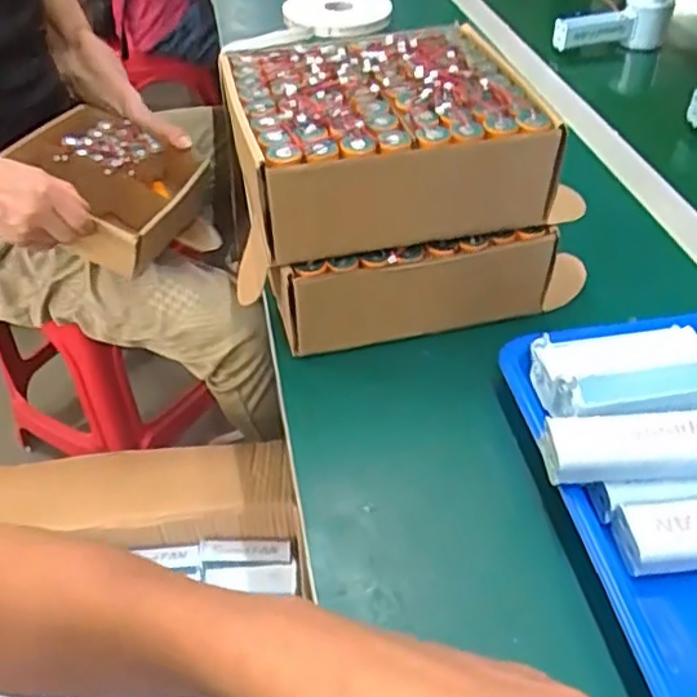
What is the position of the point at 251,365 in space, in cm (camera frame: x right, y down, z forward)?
(-12.7, 2.3, 93.7)

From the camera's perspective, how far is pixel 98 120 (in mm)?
907

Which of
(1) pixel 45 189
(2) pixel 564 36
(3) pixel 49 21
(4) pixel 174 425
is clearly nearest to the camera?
(1) pixel 45 189

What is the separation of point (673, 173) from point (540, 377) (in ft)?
1.474

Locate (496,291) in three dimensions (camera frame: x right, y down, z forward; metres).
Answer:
(0.104, -0.041, 0.511)

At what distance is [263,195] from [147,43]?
1.429m

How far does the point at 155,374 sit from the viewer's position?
1450 mm

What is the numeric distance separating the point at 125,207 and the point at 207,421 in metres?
0.527

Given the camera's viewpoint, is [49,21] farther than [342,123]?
Yes

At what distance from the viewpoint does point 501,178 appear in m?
0.454

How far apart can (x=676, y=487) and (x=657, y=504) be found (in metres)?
0.019

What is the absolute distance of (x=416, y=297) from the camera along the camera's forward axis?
500mm

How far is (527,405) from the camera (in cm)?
47.3

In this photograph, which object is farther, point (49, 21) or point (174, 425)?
point (174, 425)

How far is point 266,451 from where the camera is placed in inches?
36.43

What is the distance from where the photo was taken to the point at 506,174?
453mm

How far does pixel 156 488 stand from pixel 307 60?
56.8 centimetres

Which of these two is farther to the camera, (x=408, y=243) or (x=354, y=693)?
(x=408, y=243)

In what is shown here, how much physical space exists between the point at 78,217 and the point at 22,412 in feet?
2.065

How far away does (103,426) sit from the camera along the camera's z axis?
1.368 meters

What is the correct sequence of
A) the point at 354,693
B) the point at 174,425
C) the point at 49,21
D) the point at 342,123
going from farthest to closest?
the point at 174,425, the point at 49,21, the point at 342,123, the point at 354,693

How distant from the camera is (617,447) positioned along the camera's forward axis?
385 mm

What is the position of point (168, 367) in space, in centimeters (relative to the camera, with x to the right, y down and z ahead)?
(-36.2, 3.7, 144.3)
